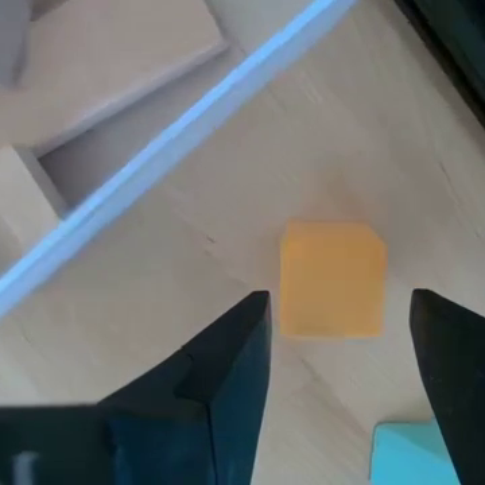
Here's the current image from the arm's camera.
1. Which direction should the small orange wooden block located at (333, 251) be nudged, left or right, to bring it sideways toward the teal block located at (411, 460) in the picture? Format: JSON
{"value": "right"}
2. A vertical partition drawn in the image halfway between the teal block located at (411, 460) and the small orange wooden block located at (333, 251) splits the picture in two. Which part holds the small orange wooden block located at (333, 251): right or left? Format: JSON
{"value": "left"}
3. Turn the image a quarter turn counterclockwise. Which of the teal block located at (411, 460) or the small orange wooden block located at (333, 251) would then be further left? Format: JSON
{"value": "the small orange wooden block"}
